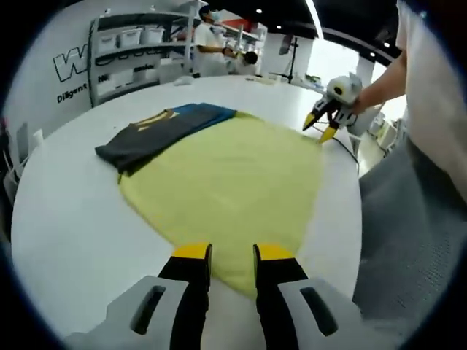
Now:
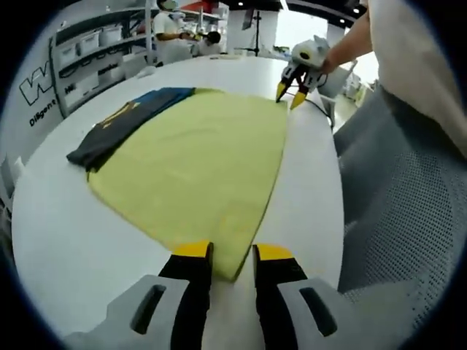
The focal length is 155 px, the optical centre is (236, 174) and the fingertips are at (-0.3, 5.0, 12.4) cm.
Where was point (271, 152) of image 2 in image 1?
[303, 189]
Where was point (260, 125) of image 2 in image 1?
[295, 161]
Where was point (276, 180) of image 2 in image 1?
[308, 219]
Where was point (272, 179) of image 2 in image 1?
[305, 218]
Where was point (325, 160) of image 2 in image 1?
[350, 204]
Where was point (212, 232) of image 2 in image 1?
[241, 256]
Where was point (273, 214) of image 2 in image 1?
[303, 249]
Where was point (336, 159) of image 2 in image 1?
[359, 204]
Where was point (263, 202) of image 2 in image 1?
[296, 238]
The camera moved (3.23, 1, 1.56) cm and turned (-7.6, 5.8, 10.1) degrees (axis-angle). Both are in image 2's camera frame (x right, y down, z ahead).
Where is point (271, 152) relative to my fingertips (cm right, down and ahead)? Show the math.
Same point in image 1: (303, 189)
Lens distortion: too large to triangulate
Depth ≈ 21.1 cm
Right of the camera ≈ 4.8 cm
Down from the camera ≈ -3.2 cm
From the fingertips = (right, down, depth) − fingertips = (4.8, -3.2, 21.1) − (-0.3, 5.0, 12.4) = (5.1, -8.2, 8.7) cm
Between the fingers? no
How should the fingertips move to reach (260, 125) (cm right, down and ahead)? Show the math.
Same point in image 1: (295, 161)
Lens distortion: too large to triangulate
Depth ≈ 25.7 cm
Right of the camera ≈ 4.2 cm
Down from the camera ≈ -8.5 cm
From the fingertips = (right, down, depth) − fingertips = (4.2, -8.5, 25.7) − (-0.3, 5.0, 12.4) = (4.5, -13.5, 13.3) cm
Between the fingers? no
